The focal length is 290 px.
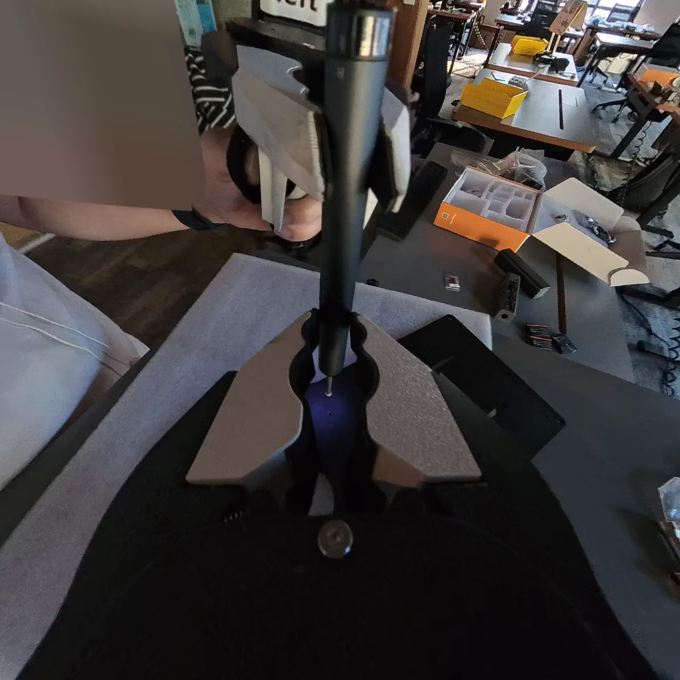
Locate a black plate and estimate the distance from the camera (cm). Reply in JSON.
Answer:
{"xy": [489, 394], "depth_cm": 23.6}

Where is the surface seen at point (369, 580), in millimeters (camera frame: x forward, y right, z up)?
(45, 5, -38)

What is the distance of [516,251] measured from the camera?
3.213ft

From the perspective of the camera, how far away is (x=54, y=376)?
0.202m

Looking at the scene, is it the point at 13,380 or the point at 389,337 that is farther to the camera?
the point at 13,380

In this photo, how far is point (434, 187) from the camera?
1145 mm

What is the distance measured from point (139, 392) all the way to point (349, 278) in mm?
191

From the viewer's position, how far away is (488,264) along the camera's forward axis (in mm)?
919

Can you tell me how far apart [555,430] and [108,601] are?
0.273m

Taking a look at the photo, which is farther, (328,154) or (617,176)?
(617,176)

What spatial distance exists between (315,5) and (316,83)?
2.03 inches

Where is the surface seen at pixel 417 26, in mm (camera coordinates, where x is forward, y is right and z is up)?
(2245, 609, 2471)

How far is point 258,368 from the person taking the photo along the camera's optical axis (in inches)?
3.81

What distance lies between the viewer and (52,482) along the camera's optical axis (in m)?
0.177

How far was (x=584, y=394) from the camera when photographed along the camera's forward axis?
0.249 m

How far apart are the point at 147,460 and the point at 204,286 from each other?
184.1 centimetres

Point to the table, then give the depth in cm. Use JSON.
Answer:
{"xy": [588, 434], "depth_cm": 22.8}

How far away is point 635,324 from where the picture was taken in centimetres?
182.7

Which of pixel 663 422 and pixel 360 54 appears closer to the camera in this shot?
pixel 360 54
